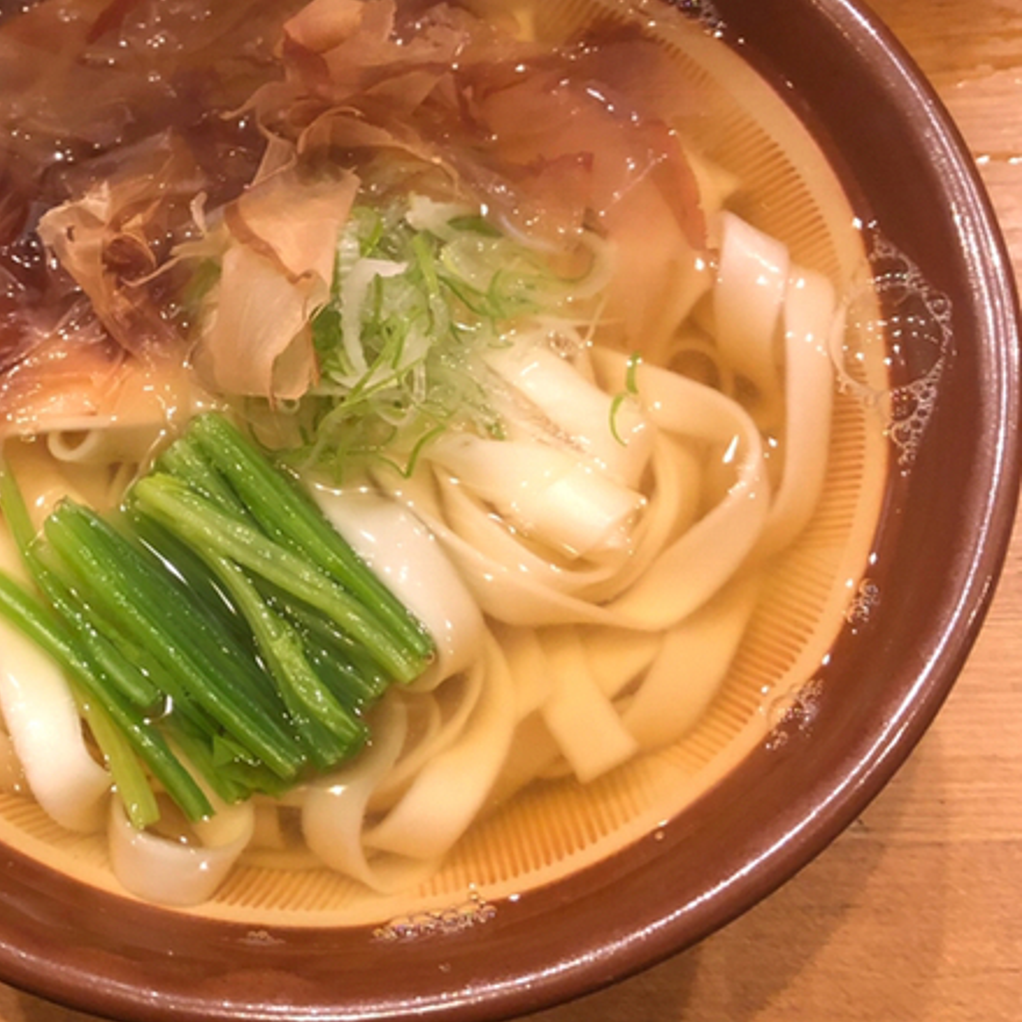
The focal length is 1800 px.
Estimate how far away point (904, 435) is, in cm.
25.5
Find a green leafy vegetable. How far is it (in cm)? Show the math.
Location: (207, 623)
Edge pixels: (3, 512), (365, 707)
Size in the image = √((365 − 3)² + (707 − 512)²) = 411 px
Physical size ≈ 5.9 cm
Distance from the camera = focal length × physical size ÷ size in the image = 1800 × 5.9 ÷ 411 = 25.8 cm
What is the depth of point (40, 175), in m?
0.281
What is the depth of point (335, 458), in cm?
26.7
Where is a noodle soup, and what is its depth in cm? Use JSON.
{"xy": [391, 358], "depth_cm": 26.1}
